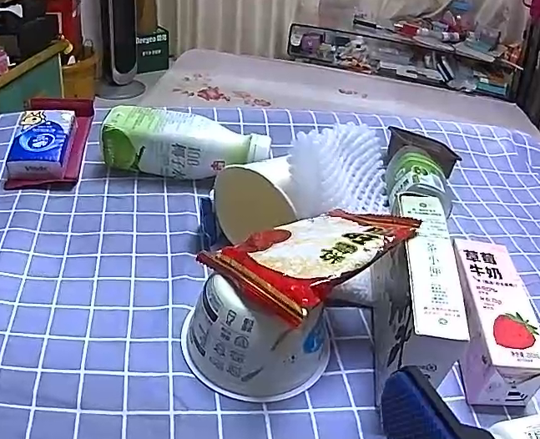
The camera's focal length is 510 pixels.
Q: For the log: distance between the paper cup @ (254, 203) and the tissue pack @ (41, 144)? Roughly is fine. Say it as you would aloud.
A: Two hundred eleven millimetres.
Q: Less than 800 millimetres from the camera: is that where the paper cup @ (254, 203) is?
A: Yes.
Q: Camera distance of the upturned paper bowl @ (254, 345)? Roughly is fine. Say it as you would aloud.
A: Two hundred sixty-seven millimetres.
